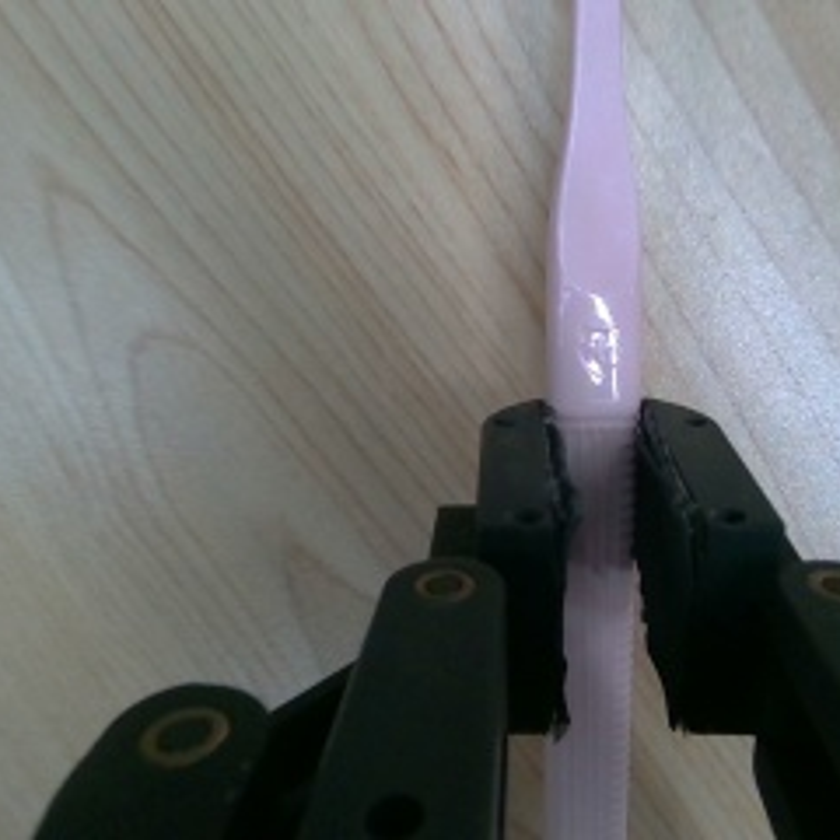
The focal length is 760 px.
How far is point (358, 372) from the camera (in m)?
0.125
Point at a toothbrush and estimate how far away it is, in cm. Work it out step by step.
Position in the image: (593, 278)
Endpoints: (554, 420), (635, 420)
Span in pixels = 635 - 554 = 81 px
Physical span: about 1.0 cm
Depth = focal length * physical span / span in pixels = 760 * 1.0 / 81 = 9.4 cm
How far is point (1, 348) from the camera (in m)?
0.126
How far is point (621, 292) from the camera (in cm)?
9.6
